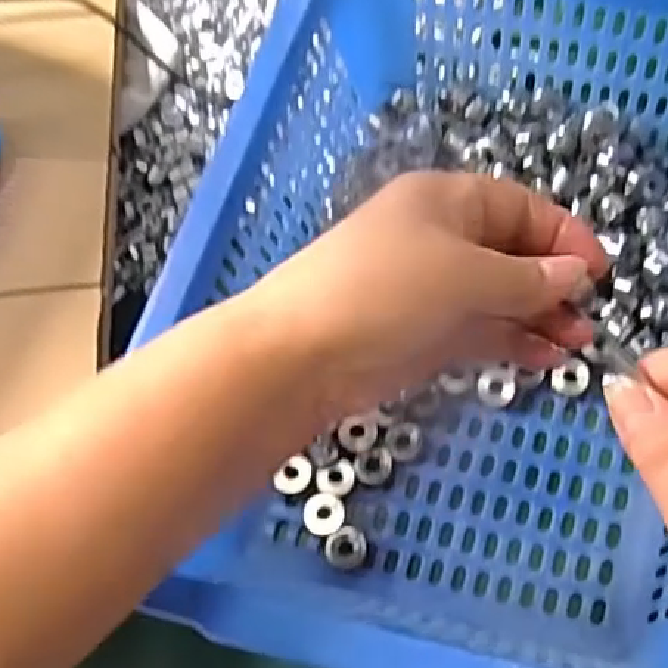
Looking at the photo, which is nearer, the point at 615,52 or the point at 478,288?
the point at 478,288

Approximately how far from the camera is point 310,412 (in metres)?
0.291

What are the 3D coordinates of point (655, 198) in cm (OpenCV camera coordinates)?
(17.0, -7.1, 43.2)

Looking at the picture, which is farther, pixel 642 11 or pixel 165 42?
pixel 165 42

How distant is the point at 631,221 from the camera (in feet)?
1.404

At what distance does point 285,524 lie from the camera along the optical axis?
43.3cm

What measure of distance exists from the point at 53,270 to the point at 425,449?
8.12 inches

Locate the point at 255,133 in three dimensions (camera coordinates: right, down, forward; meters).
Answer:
(-0.033, -0.090, 0.412)

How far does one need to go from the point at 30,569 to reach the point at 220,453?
0.065 m

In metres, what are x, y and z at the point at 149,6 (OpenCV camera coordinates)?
(-0.106, -0.193, 0.559)

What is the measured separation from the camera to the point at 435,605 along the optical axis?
393 mm

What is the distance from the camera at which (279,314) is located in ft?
0.898

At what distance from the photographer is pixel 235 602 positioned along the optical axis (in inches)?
12.70

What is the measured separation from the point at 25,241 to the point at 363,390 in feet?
0.790

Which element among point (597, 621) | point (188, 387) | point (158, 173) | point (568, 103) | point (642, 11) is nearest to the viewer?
point (188, 387)

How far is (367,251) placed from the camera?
0.282m

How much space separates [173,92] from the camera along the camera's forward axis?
0.537 m

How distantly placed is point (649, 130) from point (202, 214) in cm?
25.6

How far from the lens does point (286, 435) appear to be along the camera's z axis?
292mm

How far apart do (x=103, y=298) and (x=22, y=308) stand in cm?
3.9

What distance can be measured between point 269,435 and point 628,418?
0.401 ft

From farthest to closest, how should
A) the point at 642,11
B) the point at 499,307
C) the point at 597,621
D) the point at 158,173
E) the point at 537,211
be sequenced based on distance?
the point at 158,173 → the point at 642,11 → the point at 597,621 → the point at 537,211 → the point at 499,307

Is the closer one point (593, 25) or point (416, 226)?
point (416, 226)
